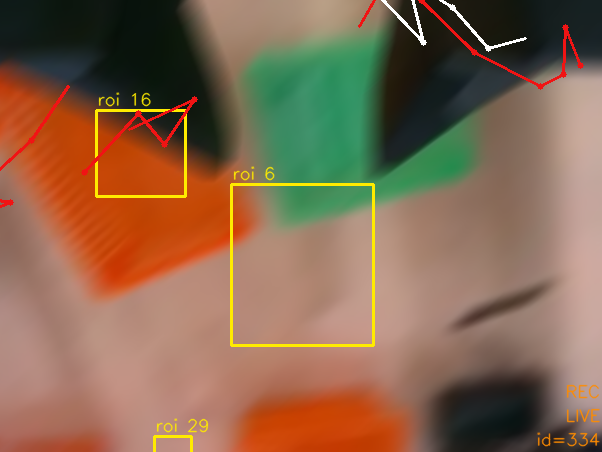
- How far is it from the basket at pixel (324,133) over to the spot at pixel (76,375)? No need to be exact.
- 272 mm
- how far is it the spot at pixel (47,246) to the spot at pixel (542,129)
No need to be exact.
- 410 mm
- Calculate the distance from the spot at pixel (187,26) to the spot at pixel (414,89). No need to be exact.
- 47 mm
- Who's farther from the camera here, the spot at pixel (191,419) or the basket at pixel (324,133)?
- the spot at pixel (191,419)
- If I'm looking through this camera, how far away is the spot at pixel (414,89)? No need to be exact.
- 69 mm
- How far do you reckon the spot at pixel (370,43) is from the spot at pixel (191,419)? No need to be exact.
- 345 mm
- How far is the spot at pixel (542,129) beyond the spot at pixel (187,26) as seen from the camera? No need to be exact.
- 270 mm
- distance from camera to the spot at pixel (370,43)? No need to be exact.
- 317 mm
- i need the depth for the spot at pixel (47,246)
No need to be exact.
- 322 mm
